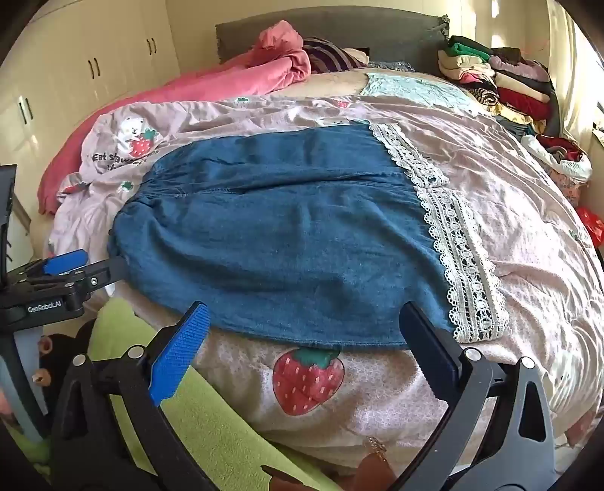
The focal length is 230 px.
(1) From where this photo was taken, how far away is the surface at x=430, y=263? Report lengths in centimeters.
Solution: ~19.0 cm
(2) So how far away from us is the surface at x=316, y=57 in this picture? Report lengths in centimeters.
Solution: ~115.4 cm
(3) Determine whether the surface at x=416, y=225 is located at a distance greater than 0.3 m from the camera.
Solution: Nope
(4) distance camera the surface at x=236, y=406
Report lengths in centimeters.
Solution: ~16.8 cm
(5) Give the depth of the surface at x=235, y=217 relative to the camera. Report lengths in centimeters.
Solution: ~25.8 cm
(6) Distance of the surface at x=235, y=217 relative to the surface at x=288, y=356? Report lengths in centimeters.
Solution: ~16.2 cm
